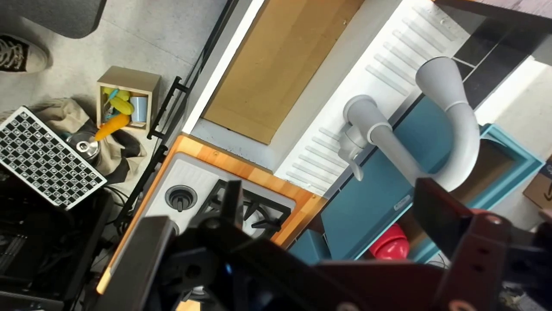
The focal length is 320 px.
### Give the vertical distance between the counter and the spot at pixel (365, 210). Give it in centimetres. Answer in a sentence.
It's 12.7 cm up.

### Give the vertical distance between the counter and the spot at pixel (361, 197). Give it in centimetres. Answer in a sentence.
It's 10.3 cm up.

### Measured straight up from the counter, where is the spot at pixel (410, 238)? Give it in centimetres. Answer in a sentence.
It's 15.1 cm up.

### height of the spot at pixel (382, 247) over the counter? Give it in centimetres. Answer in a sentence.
Its height is 16.3 cm.

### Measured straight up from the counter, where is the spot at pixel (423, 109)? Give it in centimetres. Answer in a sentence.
Its height is 6.9 cm.

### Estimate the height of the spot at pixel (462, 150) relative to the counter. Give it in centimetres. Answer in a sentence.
It's 21.9 cm up.

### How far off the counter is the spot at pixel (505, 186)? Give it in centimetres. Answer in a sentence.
Its height is 17.1 cm.

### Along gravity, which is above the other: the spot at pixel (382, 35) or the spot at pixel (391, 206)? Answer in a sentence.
It's the spot at pixel (391, 206).

